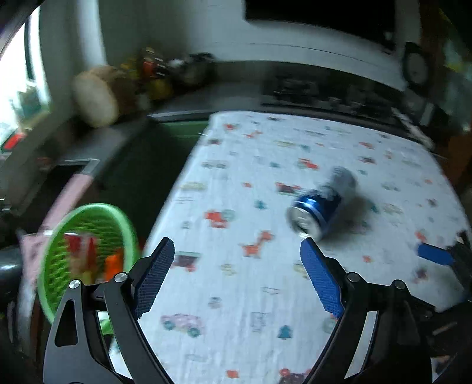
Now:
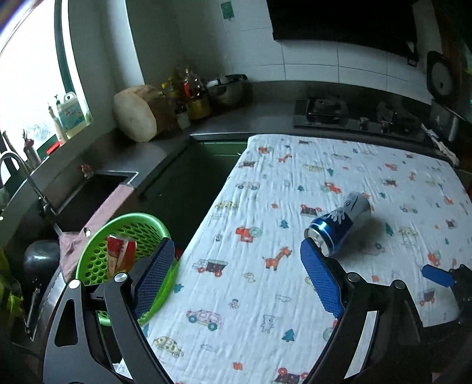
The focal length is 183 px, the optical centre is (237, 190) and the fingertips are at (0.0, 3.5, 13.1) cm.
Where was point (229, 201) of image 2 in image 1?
[194, 181]
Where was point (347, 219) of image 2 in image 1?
[337, 196]
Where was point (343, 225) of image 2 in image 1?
[334, 202]
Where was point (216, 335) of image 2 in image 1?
[201, 341]
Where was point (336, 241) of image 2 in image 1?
[327, 219]
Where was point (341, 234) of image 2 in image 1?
[329, 212]
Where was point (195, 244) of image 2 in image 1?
[159, 234]
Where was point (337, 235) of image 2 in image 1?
[327, 213]
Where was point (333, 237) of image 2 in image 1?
[324, 215]
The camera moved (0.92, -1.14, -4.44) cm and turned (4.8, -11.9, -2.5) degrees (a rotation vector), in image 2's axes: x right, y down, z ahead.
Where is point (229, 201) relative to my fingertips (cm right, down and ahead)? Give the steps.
In image 1: (194, 181)
Lens distortion: small
With the camera's turn undone = (194, 181) rotated by (-4.8, 11.9, 2.5) degrees = (233, 195)
Disparity in y = 195 − 201 = -6 px, too small to triangulate
Depth ≈ 38.0 cm
Right of the camera ≈ -1.8 cm
Down from the camera ≈ 2.1 cm
Offset = (right, down, depth) − fingertips = (-1.8, 2.1, 38.0) − (0.0, 3.5, 13.1) = (-1.8, -1.4, 24.9) cm
Would closing now pinch that exact spot? no
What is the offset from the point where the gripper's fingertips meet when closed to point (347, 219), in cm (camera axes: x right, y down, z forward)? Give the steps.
In image 1: (337, 196)
Lens distortion: too large to triangulate
Depth ≈ 21.4 cm
Right of the camera ≈ 14.9 cm
Down from the camera ≈ 4.0 cm
Offset = (right, down, depth) − fingertips = (14.9, 4.0, 21.4) − (0.0, 3.5, 13.1) = (14.9, 0.5, 8.3) cm
Would closing now pinch that exact spot? no
